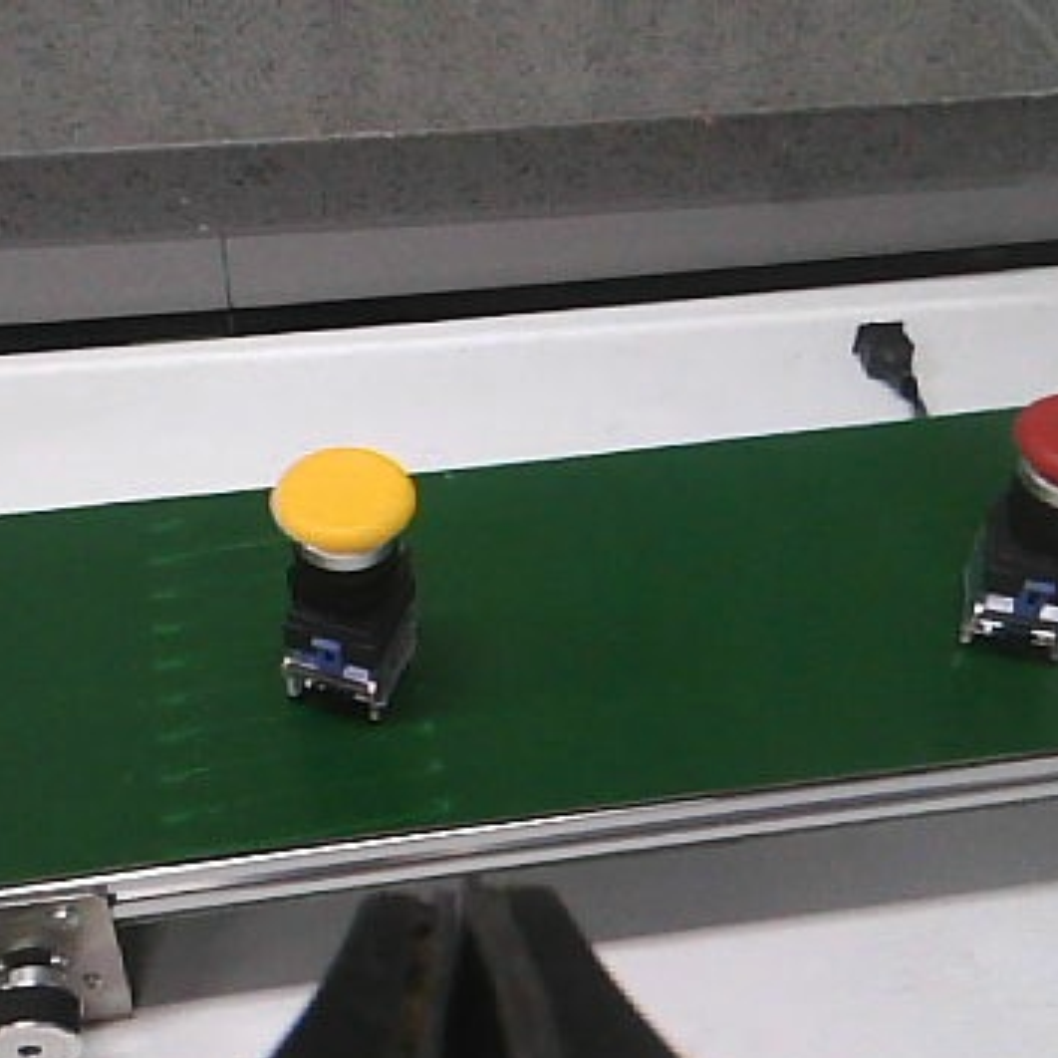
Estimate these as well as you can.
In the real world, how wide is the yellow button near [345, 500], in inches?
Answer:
1.5 in.
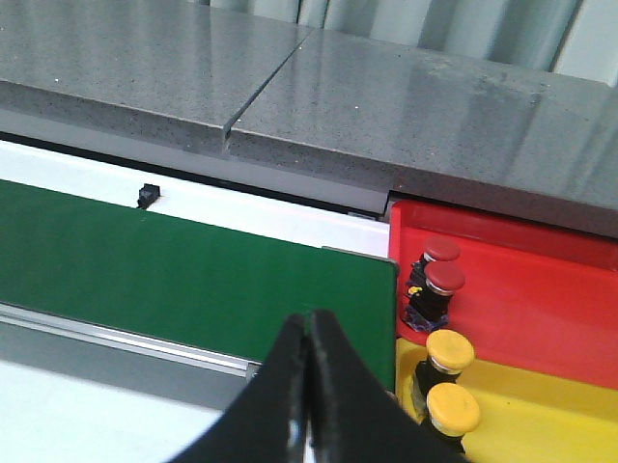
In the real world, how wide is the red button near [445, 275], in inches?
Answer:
1.4 in.
